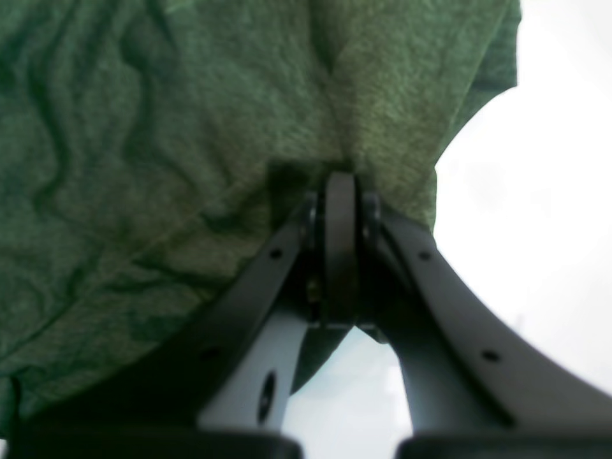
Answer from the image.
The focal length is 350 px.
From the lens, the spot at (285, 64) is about 5 inches away.
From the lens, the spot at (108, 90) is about 5 inches away.
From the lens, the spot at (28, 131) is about 6 inches away.
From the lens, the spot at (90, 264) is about 6 inches away.
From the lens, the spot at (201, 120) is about 5 inches away.
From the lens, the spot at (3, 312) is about 6 inches away.
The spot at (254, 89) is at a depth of 5 inches.
